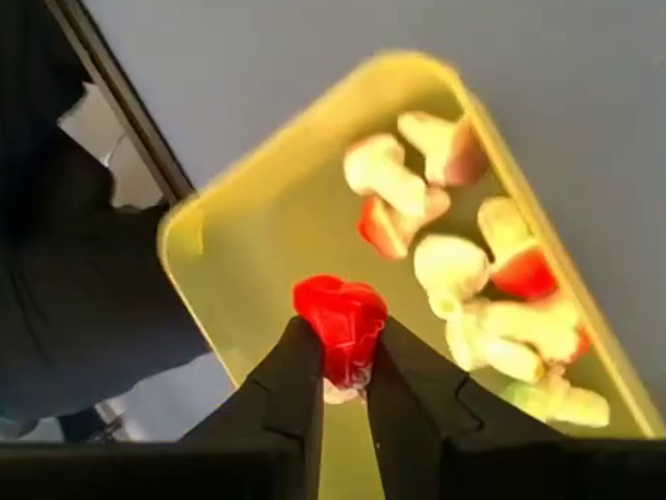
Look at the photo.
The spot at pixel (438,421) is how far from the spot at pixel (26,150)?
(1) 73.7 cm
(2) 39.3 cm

(2) 39.3 cm

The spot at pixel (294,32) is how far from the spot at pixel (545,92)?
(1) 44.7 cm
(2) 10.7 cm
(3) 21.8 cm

(2) 10.7 cm

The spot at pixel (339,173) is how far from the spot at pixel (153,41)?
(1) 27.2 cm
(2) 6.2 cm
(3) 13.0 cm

(3) 13.0 cm

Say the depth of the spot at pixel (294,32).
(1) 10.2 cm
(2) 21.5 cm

(2) 21.5 cm

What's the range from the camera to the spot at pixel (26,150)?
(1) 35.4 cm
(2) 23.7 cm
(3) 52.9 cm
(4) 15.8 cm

(1) 35.4 cm

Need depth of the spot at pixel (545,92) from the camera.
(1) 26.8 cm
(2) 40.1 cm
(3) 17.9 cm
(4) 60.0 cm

(3) 17.9 cm

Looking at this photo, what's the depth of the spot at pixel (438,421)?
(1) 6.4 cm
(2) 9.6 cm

(1) 6.4 cm

